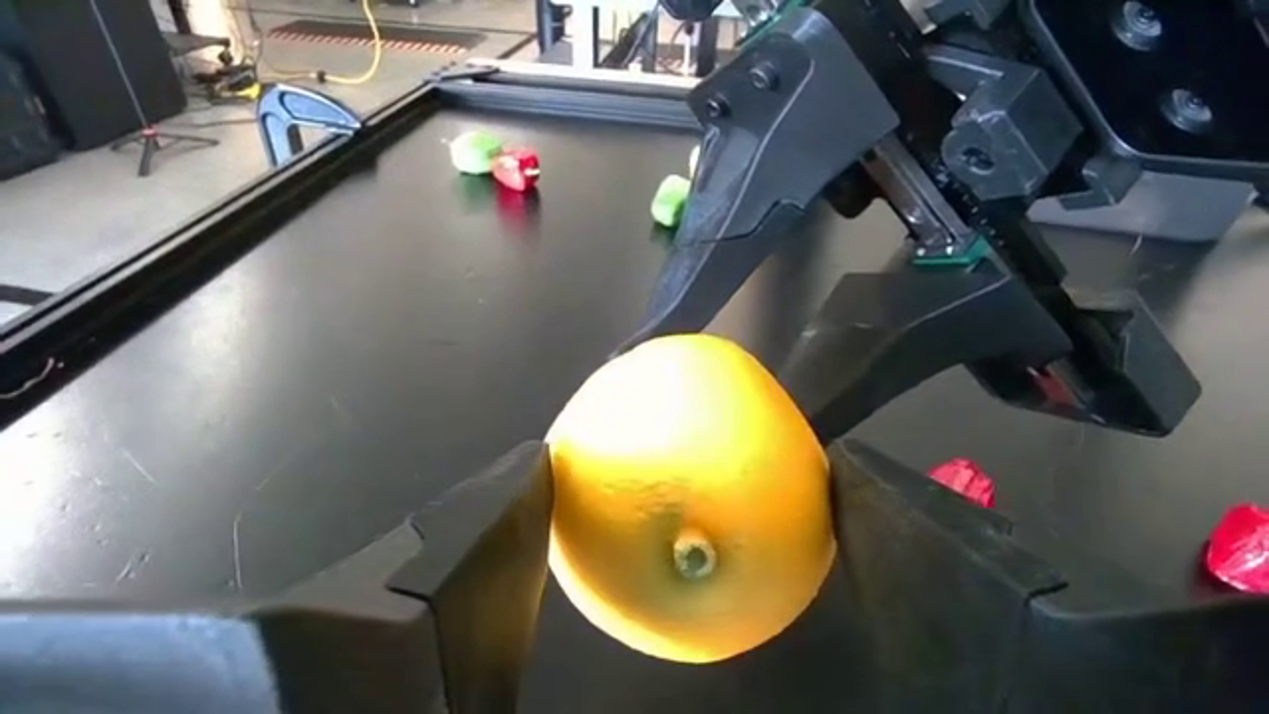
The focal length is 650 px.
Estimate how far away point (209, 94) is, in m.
3.217
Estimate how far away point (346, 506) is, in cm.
24.7
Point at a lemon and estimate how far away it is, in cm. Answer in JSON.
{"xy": [692, 498], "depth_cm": 9.5}
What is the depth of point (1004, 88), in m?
0.127
